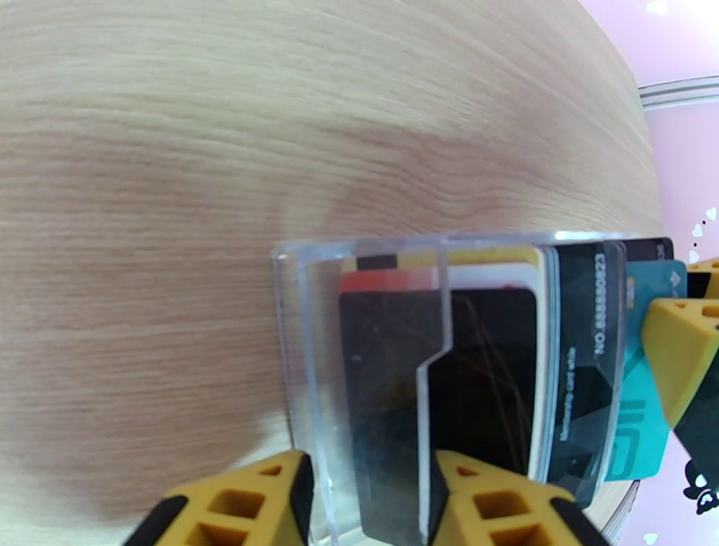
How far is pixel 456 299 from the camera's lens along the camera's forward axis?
0.09 meters

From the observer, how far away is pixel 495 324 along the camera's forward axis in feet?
0.27

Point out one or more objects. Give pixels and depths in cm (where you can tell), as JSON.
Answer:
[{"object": "black card", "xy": [580, 359], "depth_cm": 8.8}, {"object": "teal card", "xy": [643, 404], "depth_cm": 9.9}, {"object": "clear plastic rack", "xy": [306, 359]}]

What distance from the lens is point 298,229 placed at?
0.349ft

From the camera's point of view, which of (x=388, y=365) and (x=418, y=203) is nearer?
(x=388, y=365)

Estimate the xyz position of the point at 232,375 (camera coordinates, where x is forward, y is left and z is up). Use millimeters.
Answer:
(95, 35, -26)

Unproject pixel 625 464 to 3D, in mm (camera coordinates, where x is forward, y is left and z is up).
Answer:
(102, -101, -70)

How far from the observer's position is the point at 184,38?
82mm

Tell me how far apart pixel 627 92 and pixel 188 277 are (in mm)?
551

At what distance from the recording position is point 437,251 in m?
0.09

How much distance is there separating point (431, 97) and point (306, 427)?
0.424 feet

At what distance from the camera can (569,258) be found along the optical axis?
8.8cm

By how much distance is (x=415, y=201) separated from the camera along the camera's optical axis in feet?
0.43

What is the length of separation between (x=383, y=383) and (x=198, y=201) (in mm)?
69

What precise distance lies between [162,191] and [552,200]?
19.2 centimetres

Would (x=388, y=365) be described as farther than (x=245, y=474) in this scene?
Yes

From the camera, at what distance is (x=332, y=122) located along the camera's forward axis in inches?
4.39

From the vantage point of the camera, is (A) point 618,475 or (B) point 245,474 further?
(A) point 618,475
